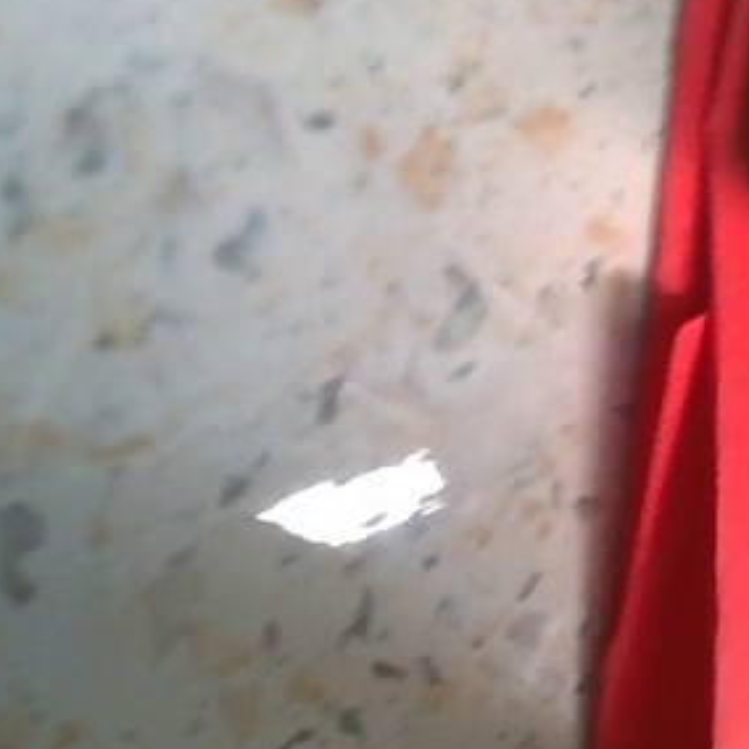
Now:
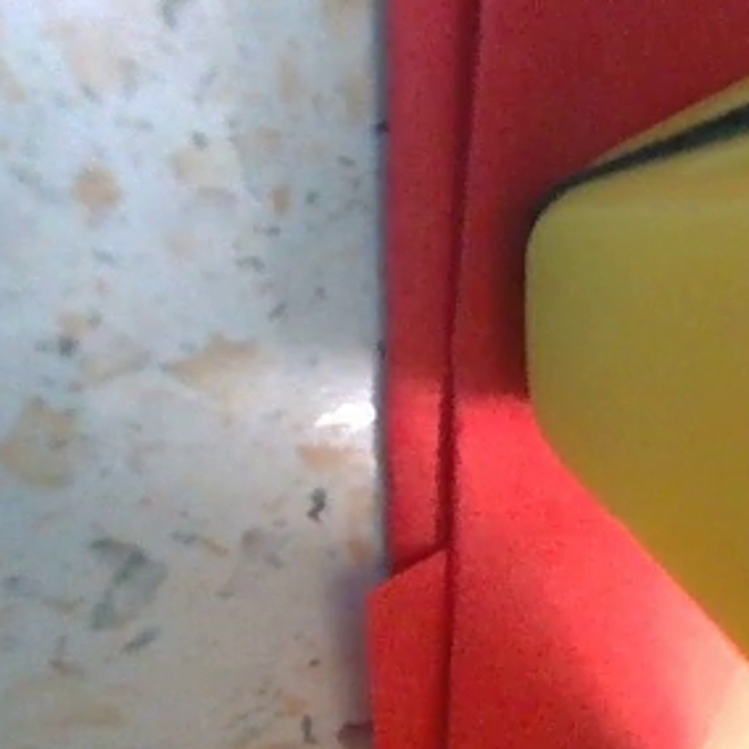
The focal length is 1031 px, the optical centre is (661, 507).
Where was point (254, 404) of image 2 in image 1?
[562, 170]
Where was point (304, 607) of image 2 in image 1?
[570, 370]
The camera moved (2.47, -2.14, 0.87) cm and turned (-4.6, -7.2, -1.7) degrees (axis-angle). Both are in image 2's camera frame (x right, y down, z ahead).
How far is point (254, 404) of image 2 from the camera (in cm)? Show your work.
Same point in image 1: (562, 170)
Lens distortion: small
With the camera's turn undone = (562, 170) rotated by (4.6, 7.2, 1.7) degrees = (702, 76)
Shift in x = 702 - 254 = 448 px
Pixels from centre = 702 - 661 = 41 px
Depth = (focal length * move right - pixels from centre * move ahead) / shift = (1031 * 2.47 - 41 * 0.87) / 448 = (2546.57 - 35.67) / 448 = 2510.9 / 448 = 5.6 cm
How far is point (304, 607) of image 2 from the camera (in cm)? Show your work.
Same point in image 1: (570, 370)
Lens distortion: small
With the camera's turn undone = (570, 370) rotated by (4.6, 7.2, 1.7) degrees = (705, 284)
Shift in x = 705 - 304 = 401 px
Pixels from centre = 705 - 661 = 44 px
Depth = (focal length * move right - pixels from centre * move ahead) / shift = (1031 * 2.47 - 44 * 0.87) / 401 = (2546.57 - 38.28) / 401 = 2508.29 / 401 = 6.3 cm
